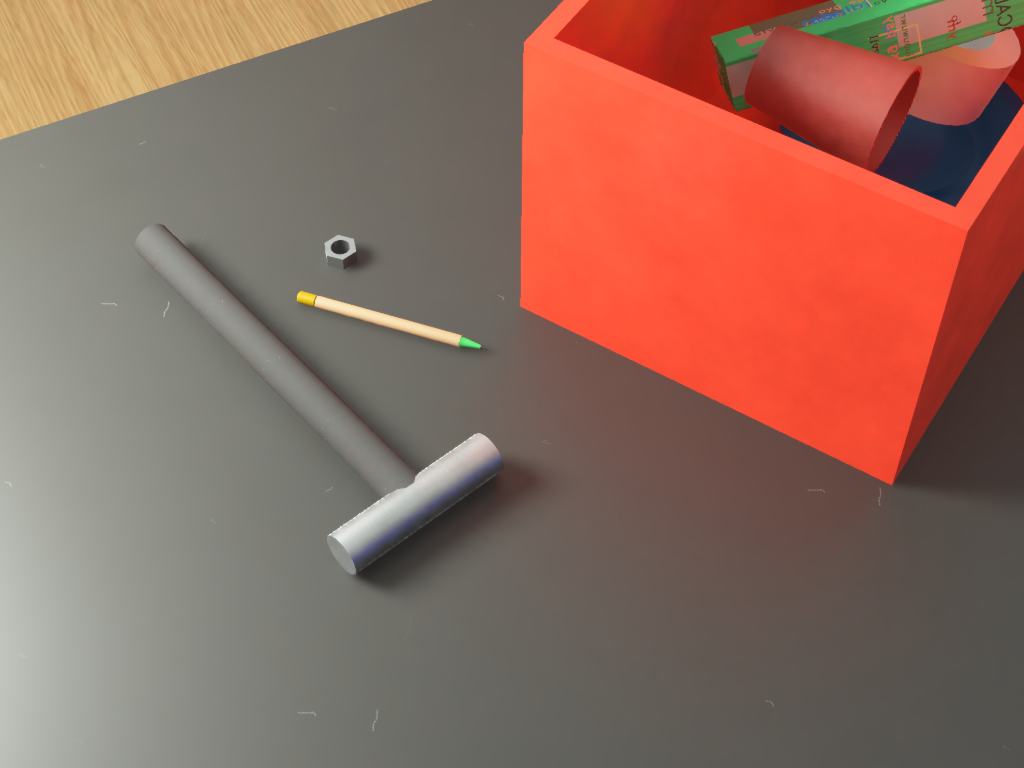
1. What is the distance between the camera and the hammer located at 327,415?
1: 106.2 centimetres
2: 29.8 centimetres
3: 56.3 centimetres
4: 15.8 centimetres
1
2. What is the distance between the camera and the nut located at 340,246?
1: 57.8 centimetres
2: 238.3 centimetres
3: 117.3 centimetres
3
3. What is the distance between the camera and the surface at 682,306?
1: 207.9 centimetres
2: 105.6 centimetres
2
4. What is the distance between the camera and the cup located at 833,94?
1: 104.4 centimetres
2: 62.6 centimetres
1
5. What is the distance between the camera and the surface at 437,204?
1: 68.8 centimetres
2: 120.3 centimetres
2
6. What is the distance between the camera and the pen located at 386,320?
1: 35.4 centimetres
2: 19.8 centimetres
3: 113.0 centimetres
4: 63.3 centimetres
3
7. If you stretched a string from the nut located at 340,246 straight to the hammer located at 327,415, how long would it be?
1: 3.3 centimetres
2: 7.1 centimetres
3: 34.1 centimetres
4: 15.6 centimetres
4
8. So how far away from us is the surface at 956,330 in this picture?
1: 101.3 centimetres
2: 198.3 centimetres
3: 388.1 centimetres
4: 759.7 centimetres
1
